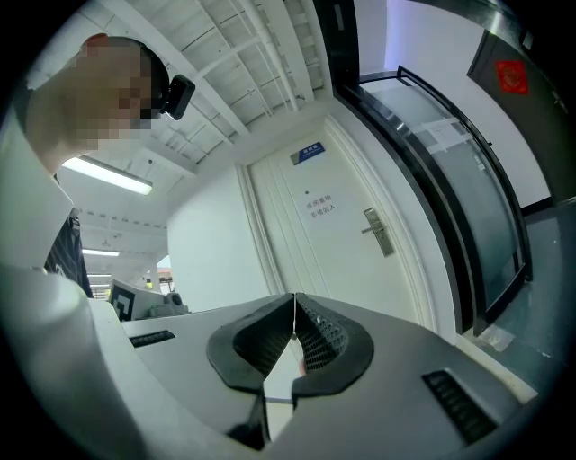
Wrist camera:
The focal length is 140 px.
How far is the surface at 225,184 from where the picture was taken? approximately 123.6 cm
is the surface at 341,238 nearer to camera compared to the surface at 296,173 yes
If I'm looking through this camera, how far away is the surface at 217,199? approximately 123.7 cm
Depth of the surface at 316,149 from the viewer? approximately 102.2 cm
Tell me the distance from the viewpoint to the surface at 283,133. approximately 112.6 cm
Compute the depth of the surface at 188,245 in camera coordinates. approximately 128.4 cm
